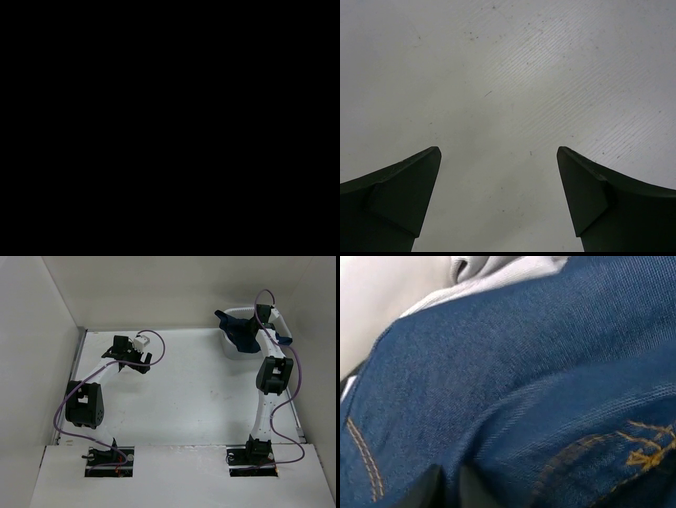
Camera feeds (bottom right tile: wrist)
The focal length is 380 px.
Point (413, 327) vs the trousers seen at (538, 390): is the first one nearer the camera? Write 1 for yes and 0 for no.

0

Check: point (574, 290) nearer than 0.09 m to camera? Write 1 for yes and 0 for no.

0

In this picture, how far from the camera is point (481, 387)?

140 mm from the camera.

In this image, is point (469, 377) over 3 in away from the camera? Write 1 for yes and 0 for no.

1

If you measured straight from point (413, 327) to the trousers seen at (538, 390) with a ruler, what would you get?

Estimated: 61 mm.

